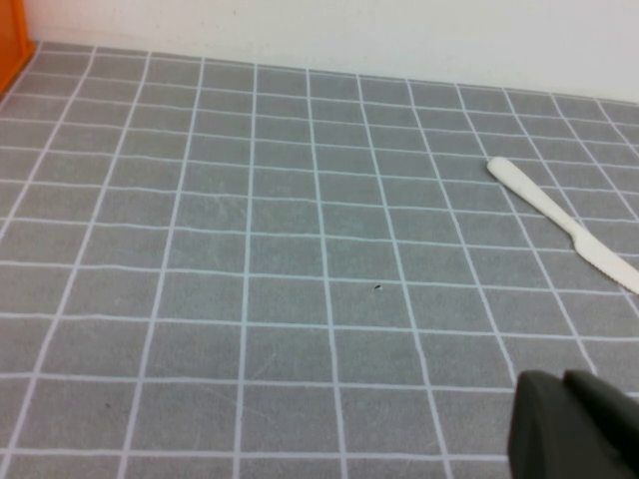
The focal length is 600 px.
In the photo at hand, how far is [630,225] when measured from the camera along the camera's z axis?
465 millimetres

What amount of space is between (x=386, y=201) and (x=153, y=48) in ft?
0.913

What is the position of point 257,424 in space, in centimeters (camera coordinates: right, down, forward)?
(-2.9, 8.4, 29.5)

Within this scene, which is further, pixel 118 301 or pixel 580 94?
pixel 580 94

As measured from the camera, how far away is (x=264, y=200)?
426 mm

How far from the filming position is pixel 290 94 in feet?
1.781

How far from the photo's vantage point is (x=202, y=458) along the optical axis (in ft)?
0.915

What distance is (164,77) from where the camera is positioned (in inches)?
20.92

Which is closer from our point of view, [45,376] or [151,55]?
[45,376]

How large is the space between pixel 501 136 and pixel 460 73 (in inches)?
3.71

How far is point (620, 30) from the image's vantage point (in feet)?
1.881

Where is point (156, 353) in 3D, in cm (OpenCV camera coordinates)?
(-8.4, 5.3, 31.7)

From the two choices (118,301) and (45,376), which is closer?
(45,376)

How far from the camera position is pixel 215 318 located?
340 millimetres

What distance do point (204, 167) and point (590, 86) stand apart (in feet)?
1.333

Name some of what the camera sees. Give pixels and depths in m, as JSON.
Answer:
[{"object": "knife", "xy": [564, 225], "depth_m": 0.448}]

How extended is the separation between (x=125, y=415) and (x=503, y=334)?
0.713 feet

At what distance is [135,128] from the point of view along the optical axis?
46.8cm
